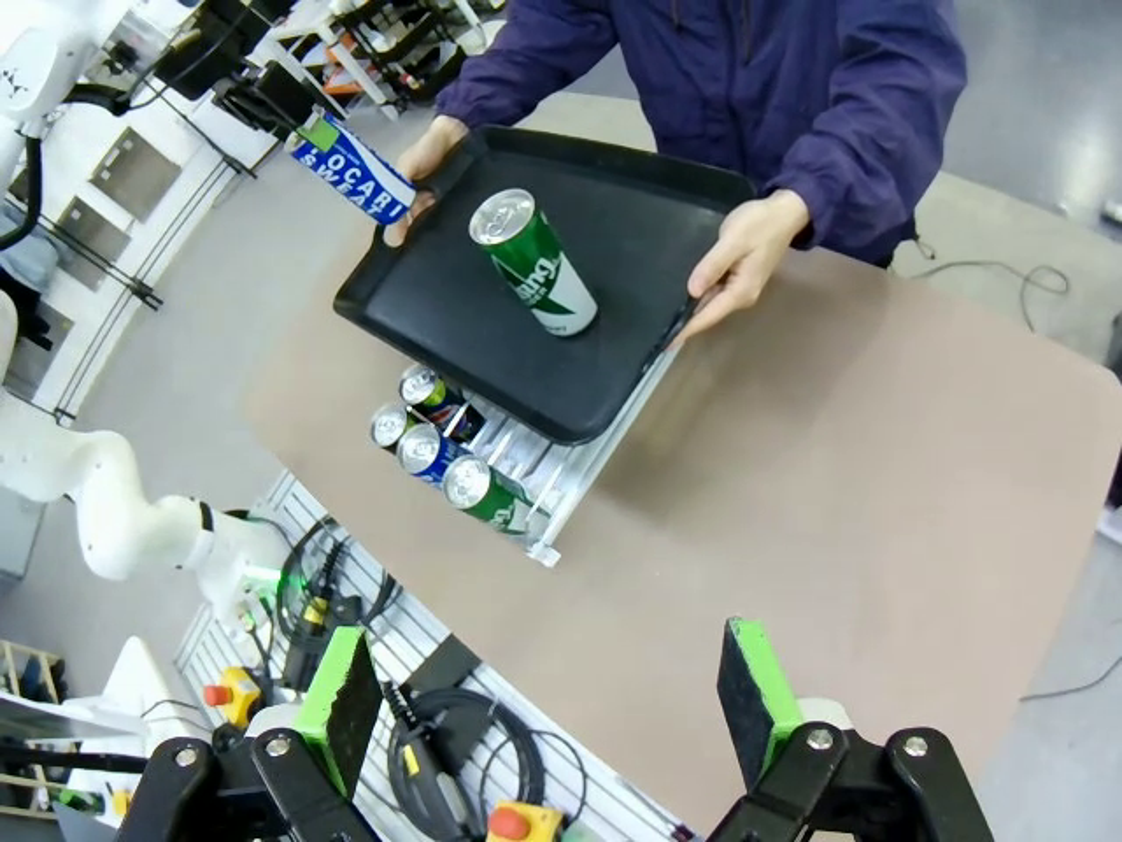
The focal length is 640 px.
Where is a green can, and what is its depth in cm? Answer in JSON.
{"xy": [509, 223], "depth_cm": 46.6}
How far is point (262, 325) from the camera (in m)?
2.771
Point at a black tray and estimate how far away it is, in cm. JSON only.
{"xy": [633, 214], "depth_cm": 59.4}
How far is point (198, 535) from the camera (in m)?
0.866
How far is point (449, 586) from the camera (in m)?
0.711
